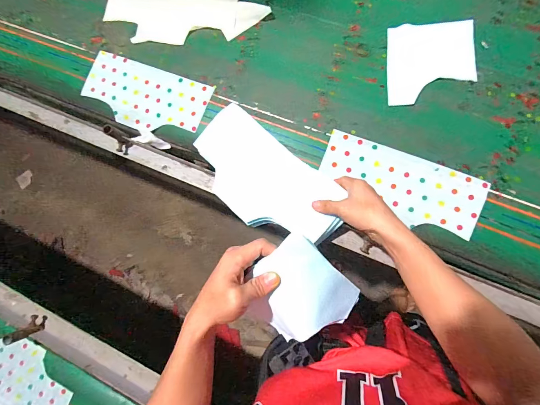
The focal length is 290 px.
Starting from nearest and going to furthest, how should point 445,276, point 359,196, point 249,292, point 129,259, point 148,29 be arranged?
point 249,292, point 445,276, point 359,196, point 148,29, point 129,259

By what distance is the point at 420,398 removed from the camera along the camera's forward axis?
35.7 centimetres

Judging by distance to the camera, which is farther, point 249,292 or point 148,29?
point 148,29

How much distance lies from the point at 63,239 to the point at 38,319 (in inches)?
44.75

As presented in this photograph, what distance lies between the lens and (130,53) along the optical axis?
0.631 metres

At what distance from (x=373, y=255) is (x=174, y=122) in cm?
47.5

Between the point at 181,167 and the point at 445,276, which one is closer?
the point at 445,276

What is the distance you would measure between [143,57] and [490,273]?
2.611 ft

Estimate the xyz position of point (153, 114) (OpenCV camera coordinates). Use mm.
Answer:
(-248, -187, 606)

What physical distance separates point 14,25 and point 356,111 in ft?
2.718

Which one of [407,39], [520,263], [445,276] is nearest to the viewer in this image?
[445,276]

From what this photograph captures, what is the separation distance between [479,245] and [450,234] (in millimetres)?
51

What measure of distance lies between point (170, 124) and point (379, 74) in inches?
16.89

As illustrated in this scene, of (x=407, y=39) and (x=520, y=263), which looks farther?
(x=407, y=39)

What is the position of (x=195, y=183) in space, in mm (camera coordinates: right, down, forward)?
(-152, -40, 583)

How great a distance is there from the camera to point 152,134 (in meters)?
0.601

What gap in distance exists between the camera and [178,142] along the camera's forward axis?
59.7 centimetres

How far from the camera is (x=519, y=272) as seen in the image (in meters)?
0.483

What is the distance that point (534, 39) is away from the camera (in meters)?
0.511

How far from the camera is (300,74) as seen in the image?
1.859 feet

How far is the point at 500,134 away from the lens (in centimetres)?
50.6

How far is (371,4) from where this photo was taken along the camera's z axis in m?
0.556

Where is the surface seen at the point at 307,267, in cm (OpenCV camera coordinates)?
(4.3, 7.3, 32.3)
